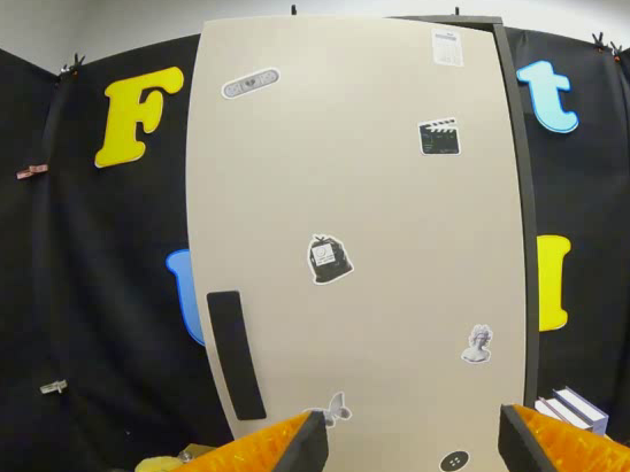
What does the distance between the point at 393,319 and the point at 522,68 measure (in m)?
0.958

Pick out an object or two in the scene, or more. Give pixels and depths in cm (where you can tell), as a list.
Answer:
- dark handle (236,355)
- shoe cabinet (366,286): 33.1 cm

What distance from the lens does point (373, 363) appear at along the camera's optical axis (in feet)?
1.079

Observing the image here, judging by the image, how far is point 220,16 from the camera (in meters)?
0.936

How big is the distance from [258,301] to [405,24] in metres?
0.358

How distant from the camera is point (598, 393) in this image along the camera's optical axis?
807 millimetres

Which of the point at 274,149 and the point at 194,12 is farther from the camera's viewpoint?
the point at 194,12

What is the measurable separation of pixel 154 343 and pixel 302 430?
849 millimetres

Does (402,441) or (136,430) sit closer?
(402,441)

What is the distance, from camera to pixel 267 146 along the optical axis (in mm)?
323

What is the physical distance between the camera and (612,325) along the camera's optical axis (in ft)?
2.670

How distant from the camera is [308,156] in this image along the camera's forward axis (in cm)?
32.8

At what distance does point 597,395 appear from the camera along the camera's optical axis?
0.807m

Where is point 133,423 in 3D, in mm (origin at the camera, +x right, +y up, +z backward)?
(-550, -566, -843)

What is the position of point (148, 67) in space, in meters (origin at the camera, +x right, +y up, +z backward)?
(-0.502, 0.534, -0.890)

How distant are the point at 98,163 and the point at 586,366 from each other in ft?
4.977

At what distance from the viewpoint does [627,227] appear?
81.6cm
